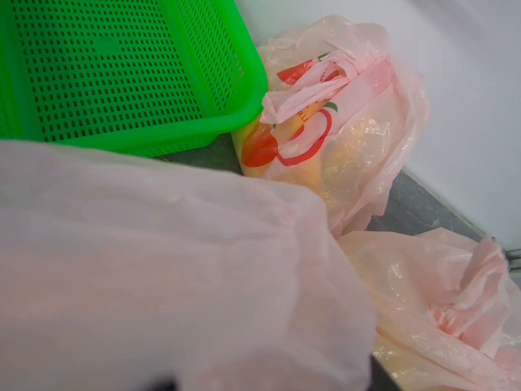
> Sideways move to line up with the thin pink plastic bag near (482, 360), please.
right 15.0 centimeters
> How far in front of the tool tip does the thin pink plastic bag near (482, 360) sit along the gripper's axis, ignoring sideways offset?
4.5 centimeters
